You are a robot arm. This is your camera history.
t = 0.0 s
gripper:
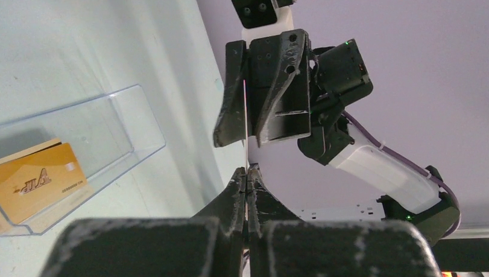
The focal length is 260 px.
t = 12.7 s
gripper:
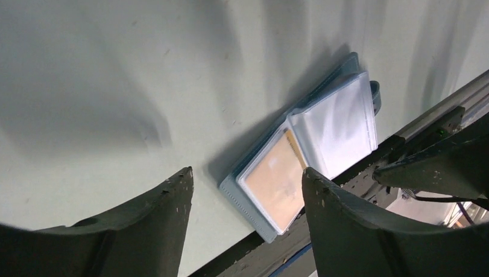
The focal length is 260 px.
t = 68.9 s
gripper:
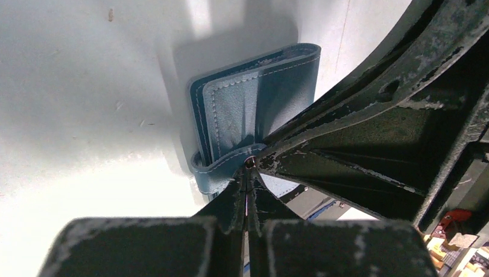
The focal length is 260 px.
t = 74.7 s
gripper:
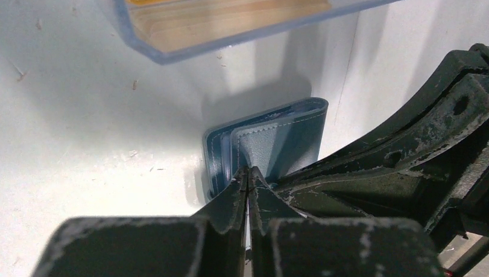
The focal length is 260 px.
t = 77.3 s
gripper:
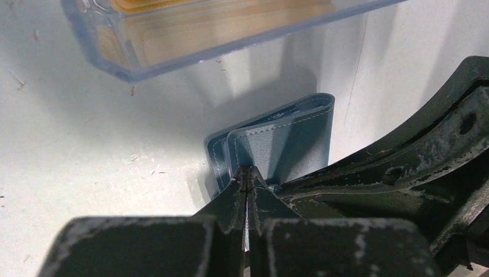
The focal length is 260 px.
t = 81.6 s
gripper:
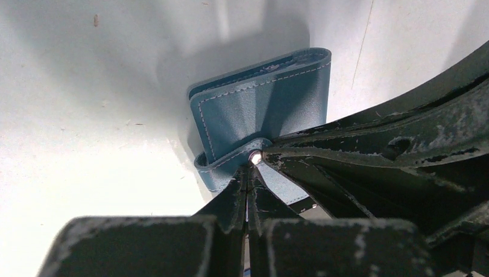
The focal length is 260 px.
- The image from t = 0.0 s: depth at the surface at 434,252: 859mm
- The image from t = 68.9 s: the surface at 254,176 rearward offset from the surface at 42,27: 46mm
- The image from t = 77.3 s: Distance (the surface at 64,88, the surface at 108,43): 23mm
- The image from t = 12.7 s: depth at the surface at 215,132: 172mm
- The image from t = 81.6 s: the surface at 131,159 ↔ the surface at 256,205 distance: 77mm
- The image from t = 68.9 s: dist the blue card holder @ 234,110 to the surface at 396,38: 75mm
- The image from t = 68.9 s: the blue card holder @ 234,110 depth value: 127mm
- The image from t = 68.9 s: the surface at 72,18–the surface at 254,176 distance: 93mm
